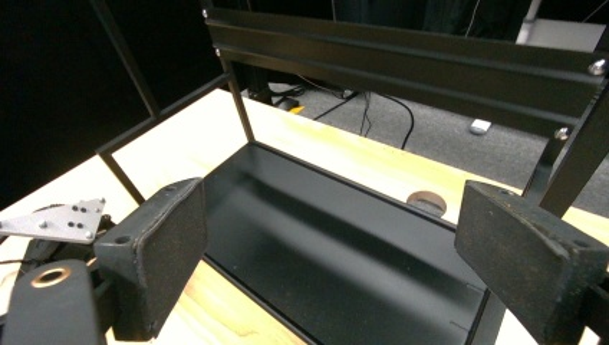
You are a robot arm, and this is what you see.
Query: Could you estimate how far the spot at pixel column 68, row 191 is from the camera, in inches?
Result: Looks like 19.2 in.
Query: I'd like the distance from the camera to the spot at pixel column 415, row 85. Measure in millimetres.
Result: Close to 257 mm.
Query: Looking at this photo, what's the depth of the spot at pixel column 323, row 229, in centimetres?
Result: Roughly 36.3 cm.
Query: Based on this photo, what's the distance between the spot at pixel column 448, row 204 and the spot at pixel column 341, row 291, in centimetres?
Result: Somewhere around 17.5 cm.
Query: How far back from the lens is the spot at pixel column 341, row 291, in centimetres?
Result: That's 30.6 cm.
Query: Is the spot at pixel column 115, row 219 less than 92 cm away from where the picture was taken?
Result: yes
